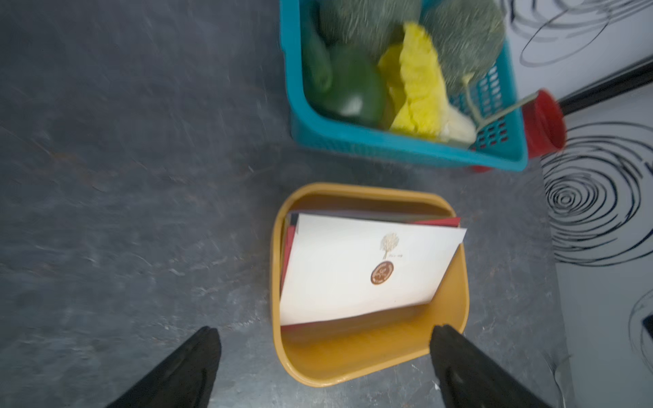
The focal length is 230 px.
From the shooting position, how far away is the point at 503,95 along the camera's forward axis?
0.343m

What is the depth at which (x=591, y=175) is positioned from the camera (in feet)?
1.780

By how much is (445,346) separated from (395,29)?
0.279 metres

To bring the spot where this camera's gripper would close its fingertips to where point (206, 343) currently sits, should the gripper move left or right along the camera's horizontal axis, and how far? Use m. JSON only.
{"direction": "left", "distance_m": 0.045}

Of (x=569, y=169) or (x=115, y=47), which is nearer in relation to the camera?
(x=115, y=47)

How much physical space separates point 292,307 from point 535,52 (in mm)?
605

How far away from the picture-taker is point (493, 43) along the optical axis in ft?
0.914

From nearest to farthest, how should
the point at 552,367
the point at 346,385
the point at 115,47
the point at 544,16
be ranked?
the point at 115,47, the point at 346,385, the point at 544,16, the point at 552,367

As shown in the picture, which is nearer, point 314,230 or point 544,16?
point 314,230

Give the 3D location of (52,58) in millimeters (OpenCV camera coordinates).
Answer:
(-231, -117, 194)

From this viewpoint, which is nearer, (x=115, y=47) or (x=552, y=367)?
(x=115, y=47)

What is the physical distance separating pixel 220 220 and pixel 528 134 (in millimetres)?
442

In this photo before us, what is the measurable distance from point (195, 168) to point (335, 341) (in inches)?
8.68

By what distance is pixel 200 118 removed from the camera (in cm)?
23.9

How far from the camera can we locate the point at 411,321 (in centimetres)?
29.0

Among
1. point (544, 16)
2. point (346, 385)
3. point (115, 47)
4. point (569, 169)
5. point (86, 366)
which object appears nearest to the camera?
point (86, 366)

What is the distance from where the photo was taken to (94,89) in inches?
8.00

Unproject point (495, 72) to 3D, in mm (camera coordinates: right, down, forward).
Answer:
(262, -190, 349)

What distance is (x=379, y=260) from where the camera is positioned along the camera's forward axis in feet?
0.767

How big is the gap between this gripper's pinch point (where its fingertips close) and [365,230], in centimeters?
12.7

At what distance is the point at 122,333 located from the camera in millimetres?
188

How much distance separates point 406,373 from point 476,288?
191mm

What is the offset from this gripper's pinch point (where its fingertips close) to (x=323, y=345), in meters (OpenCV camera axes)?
(-0.001, 0.082, 0.136)

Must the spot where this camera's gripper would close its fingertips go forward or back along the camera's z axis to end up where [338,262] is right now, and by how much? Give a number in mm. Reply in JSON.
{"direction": "forward", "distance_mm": 120}

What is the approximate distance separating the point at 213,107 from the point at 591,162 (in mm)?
815

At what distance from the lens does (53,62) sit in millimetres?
194

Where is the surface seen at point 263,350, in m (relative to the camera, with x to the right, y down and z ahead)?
(-0.061, 0.137, 0.232)
